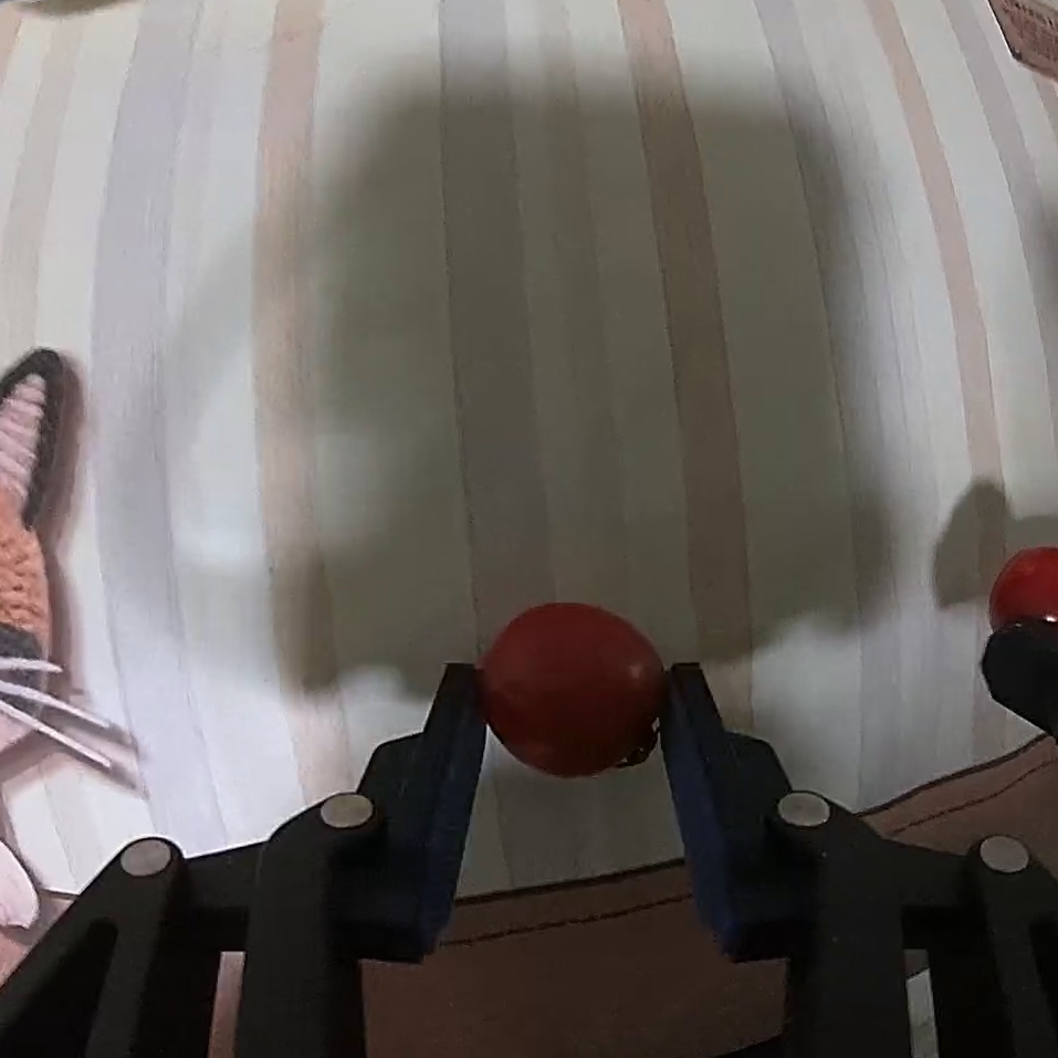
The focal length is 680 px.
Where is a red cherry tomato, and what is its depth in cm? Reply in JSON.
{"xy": [568, 682], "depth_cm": 10.9}
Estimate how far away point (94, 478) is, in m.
0.12
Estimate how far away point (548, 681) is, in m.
0.11
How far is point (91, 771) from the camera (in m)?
0.12
